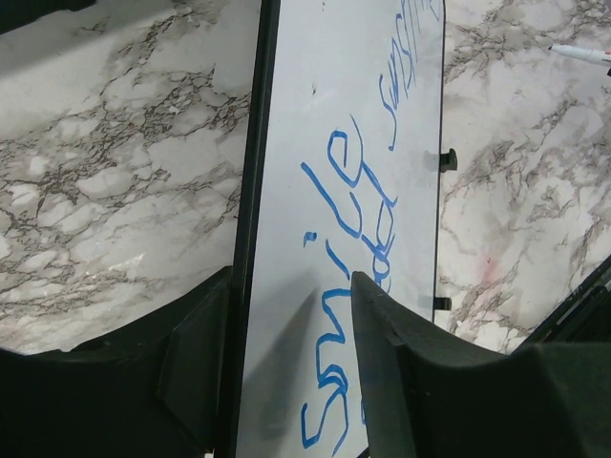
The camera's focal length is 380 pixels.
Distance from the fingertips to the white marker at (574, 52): 12.8 inches.
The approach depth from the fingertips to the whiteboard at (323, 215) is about 1.6 inches.
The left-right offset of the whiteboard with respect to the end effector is 0.5 inches to the right.
